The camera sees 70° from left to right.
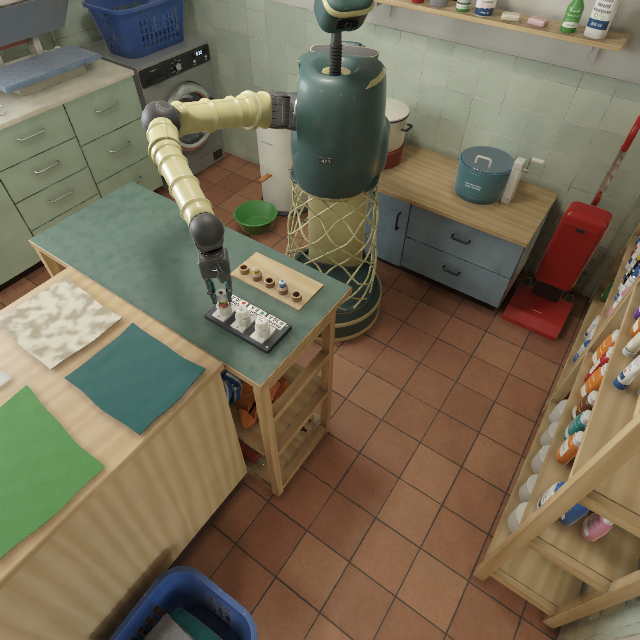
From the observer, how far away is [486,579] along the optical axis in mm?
1718

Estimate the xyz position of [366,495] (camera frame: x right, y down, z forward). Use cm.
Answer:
(19.5, 73.5, 192.0)

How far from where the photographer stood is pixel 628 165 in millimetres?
2152

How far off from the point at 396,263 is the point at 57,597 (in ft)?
7.147

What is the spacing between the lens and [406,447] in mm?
2063

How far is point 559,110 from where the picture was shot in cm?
217.4

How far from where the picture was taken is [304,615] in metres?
1.639

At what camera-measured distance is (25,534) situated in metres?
0.997

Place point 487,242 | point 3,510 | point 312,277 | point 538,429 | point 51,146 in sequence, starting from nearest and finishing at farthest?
point 3,510 → point 312,277 → point 538,429 → point 487,242 → point 51,146

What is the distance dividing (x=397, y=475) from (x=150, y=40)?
2875 millimetres

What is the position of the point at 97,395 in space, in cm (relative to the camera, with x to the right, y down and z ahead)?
(-59.3, 20.1, 122.3)

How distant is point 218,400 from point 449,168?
1892 mm

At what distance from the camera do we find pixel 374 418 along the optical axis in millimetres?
2157

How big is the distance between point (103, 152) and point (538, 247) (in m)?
2.644

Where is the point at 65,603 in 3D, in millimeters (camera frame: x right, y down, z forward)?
(-668, 744, 1205)

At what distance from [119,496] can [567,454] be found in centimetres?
132.0

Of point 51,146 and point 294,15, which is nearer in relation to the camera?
point 51,146

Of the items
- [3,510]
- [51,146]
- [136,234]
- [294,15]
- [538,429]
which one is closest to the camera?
[3,510]

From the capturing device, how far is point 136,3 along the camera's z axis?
2.957m

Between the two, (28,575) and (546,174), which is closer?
(28,575)

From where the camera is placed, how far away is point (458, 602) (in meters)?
1.669

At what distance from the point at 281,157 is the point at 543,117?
1461 millimetres

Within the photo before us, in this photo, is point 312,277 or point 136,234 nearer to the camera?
point 312,277
